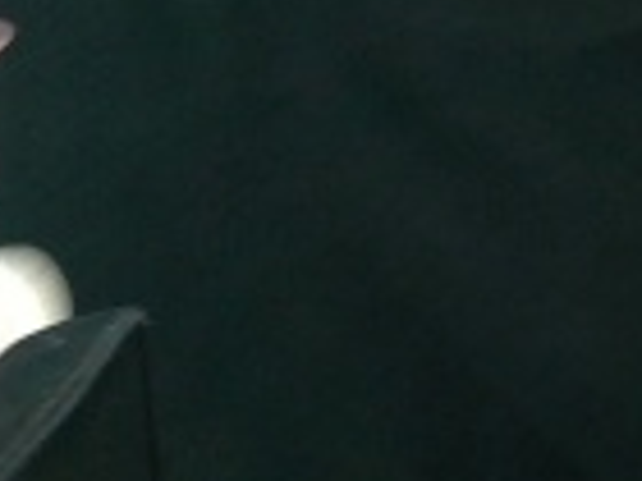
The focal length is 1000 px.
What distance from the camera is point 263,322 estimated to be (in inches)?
5.64

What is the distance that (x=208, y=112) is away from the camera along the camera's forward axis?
16.0 centimetres

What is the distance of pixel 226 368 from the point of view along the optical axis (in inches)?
5.55

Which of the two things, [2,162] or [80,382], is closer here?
[80,382]

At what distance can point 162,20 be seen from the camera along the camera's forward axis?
0.552 feet

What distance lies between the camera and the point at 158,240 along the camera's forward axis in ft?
0.496

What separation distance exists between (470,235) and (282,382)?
1.35 inches

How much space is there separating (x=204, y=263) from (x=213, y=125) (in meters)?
0.023

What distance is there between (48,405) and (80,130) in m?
0.088

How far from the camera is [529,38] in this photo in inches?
6.27

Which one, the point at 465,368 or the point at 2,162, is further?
the point at 2,162

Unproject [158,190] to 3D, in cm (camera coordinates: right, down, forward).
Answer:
(-2.4, -0.7, 15.5)

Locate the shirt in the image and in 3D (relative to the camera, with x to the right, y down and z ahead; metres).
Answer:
(520, 203), at (0.030, -0.005, 0.146)

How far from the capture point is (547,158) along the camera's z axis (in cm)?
14.9

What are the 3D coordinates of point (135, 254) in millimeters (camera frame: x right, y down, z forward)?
(-26, 2, 151)

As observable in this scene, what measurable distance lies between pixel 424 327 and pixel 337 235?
1.9 cm

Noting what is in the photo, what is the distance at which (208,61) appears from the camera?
164 millimetres
